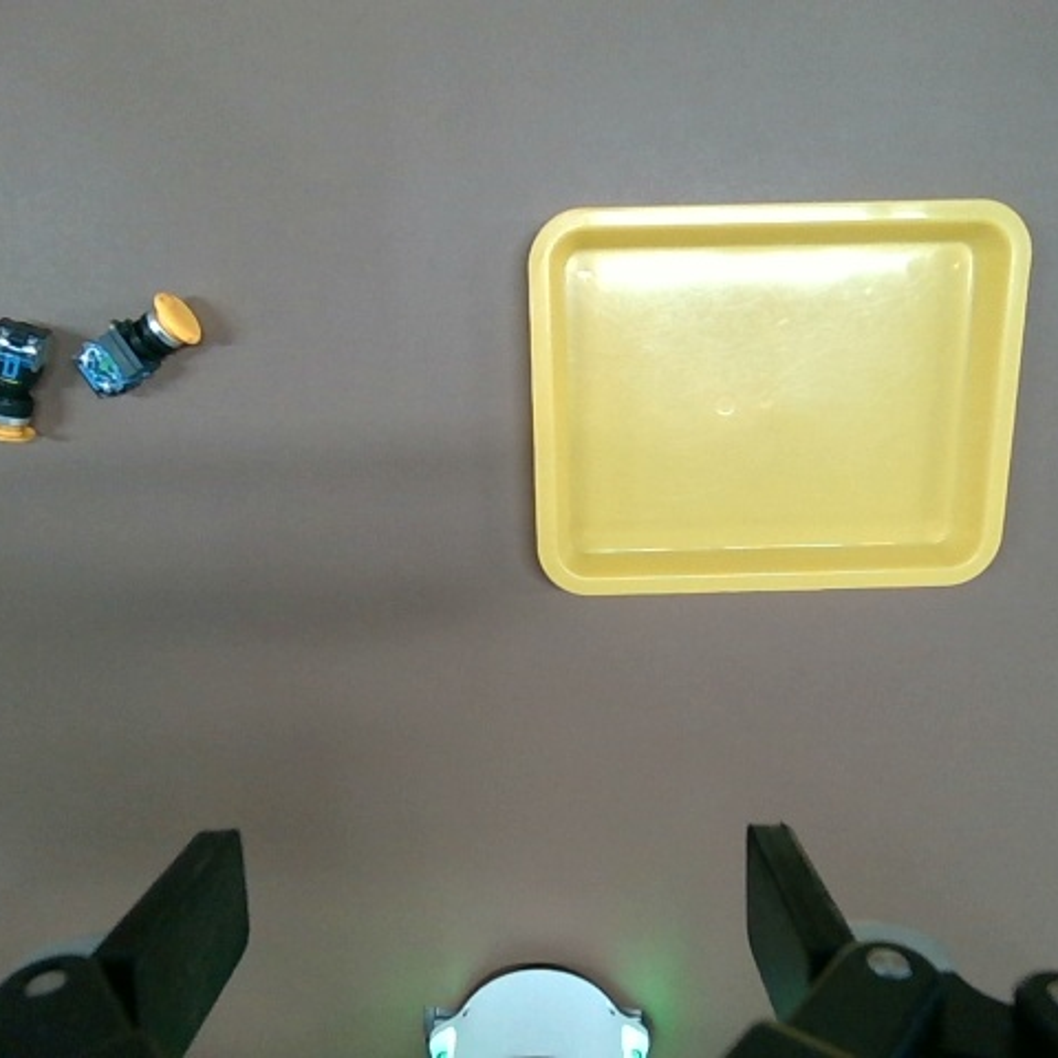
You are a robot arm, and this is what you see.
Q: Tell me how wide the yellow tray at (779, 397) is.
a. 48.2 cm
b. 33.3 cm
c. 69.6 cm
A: b
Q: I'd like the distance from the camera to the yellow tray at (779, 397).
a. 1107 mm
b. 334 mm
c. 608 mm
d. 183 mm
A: c
